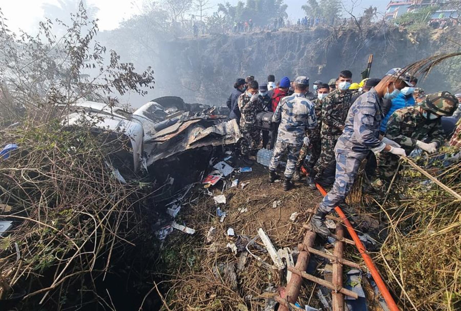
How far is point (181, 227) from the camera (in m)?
3.389
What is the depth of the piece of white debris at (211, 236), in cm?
316.4
